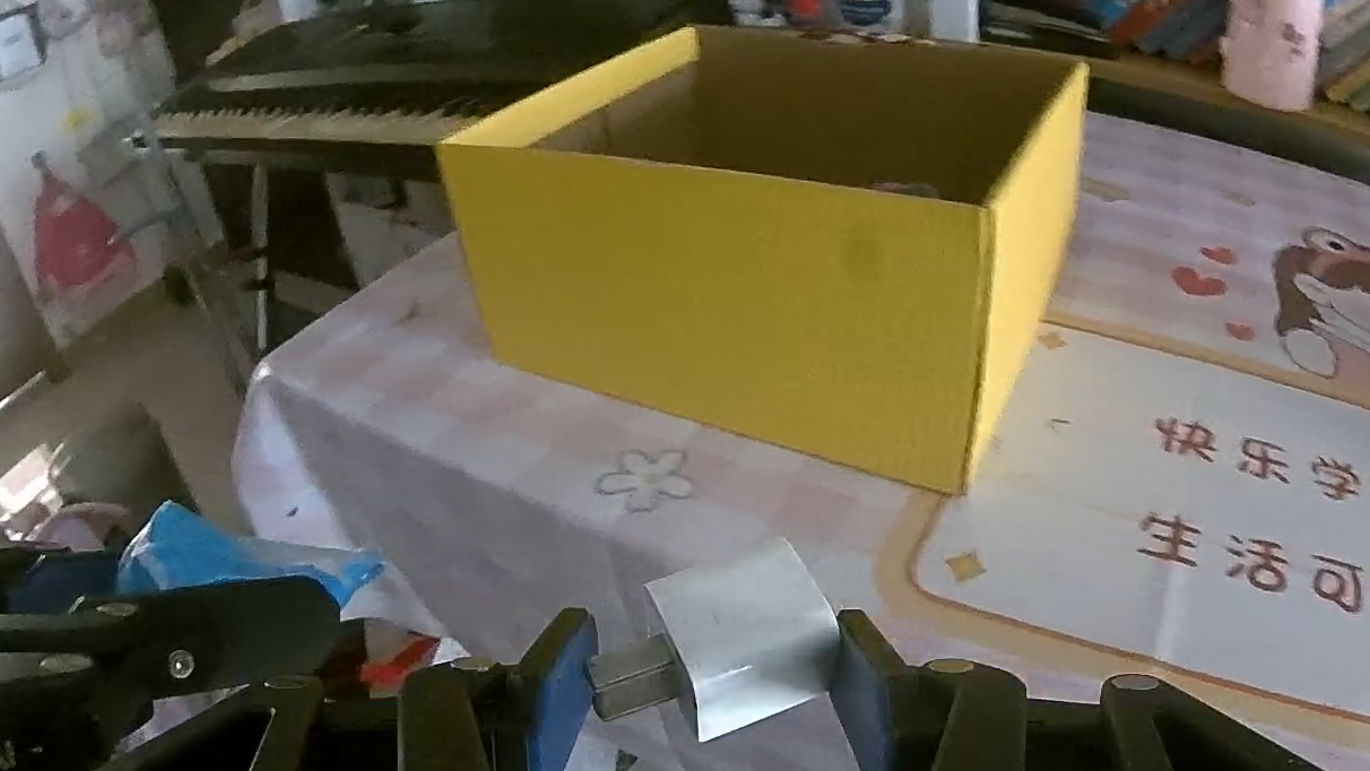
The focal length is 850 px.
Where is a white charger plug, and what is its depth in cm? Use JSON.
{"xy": [739, 655], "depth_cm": 12.6}
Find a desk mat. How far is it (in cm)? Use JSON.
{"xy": [1305, 536], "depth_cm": 27.0}
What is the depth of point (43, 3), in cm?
155.7
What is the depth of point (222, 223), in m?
2.22
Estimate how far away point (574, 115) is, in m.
0.41
